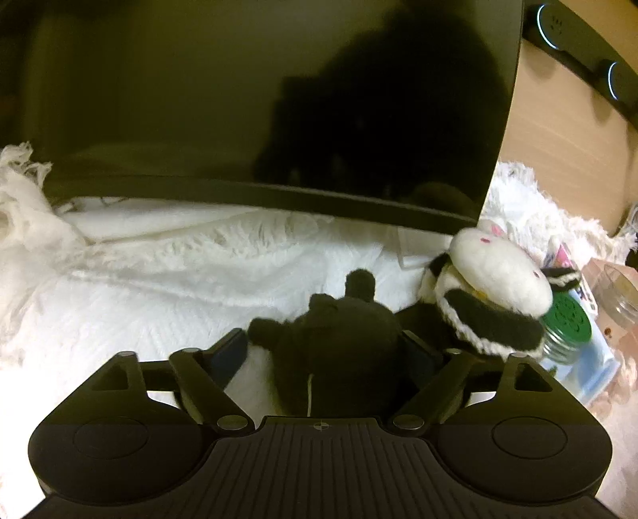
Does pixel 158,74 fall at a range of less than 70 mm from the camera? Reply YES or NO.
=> NO.
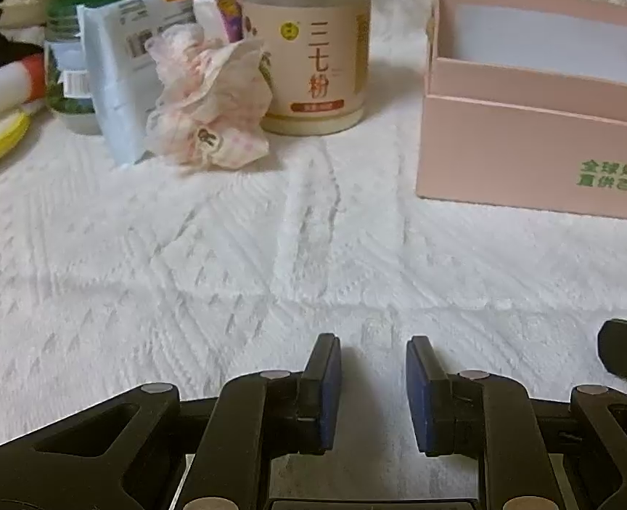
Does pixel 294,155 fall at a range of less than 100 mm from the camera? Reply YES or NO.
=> NO.
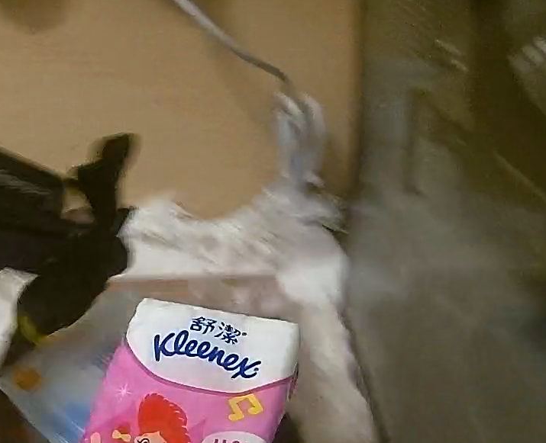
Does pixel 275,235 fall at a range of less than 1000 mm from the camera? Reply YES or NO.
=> YES.
